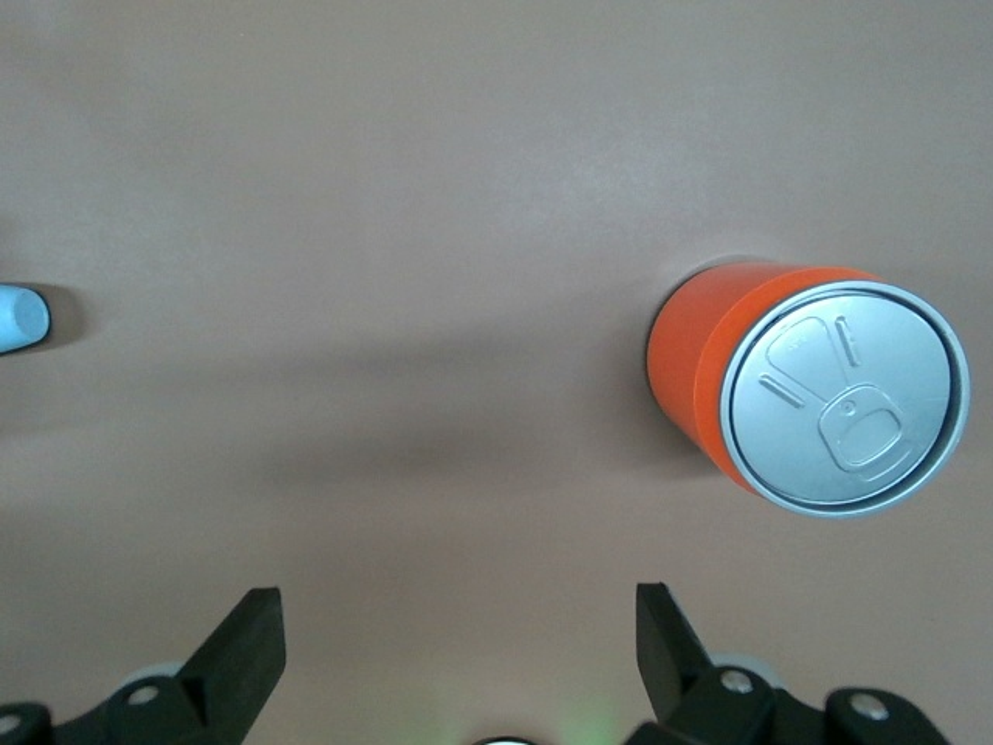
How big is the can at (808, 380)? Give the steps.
True size ≈ 24.8 cm
Edge pixels: (661, 310), (951, 449)
Size in pixels = sqrt((951 - 661)^2 + (449 - 310)^2) = 322 px
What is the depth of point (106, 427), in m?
0.631
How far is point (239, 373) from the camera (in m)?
0.615
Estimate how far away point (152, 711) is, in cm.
10.1
